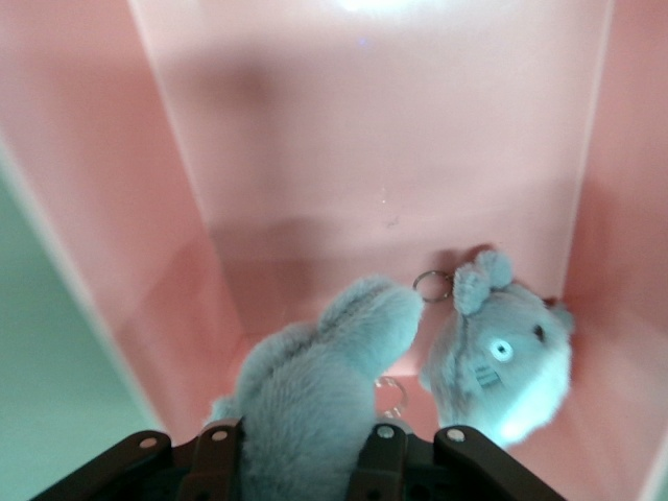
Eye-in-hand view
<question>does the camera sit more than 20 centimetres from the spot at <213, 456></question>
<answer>No</answer>
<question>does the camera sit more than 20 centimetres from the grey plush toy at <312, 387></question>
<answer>No</answer>
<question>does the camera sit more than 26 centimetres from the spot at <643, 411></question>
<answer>No</answer>
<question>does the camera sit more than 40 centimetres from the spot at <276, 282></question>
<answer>No</answer>
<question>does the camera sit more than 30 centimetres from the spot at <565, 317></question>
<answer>No</answer>
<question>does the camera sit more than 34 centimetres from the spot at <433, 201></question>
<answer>No</answer>
